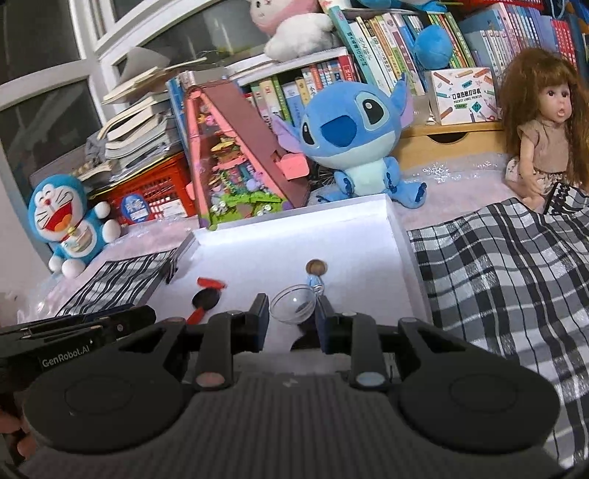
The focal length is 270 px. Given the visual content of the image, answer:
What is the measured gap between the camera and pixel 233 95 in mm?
389

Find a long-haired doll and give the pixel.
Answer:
(545, 124)

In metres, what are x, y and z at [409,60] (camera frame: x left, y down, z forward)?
(-0.212, -0.314, 0.389)

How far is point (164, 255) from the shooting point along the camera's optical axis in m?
0.445

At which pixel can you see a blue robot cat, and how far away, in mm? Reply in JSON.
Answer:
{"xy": [70, 220], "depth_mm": 490}

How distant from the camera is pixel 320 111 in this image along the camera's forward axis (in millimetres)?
332

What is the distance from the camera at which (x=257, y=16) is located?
450 millimetres

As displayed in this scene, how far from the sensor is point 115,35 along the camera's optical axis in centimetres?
54.6

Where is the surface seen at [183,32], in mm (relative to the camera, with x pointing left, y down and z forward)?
(328, -617, 619)

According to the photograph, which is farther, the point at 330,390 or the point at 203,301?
the point at 203,301

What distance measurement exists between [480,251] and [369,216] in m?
0.161

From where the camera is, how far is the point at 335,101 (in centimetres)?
32.0

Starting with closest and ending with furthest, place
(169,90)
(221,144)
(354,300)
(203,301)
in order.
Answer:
1. (354,300)
2. (203,301)
3. (221,144)
4. (169,90)

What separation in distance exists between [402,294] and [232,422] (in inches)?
8.86

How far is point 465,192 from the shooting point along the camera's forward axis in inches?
13.46

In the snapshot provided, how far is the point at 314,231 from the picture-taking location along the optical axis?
1.196ft

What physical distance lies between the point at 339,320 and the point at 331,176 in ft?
1.384

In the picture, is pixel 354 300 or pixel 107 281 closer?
pixel 354 300

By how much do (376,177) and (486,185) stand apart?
18.5 cm
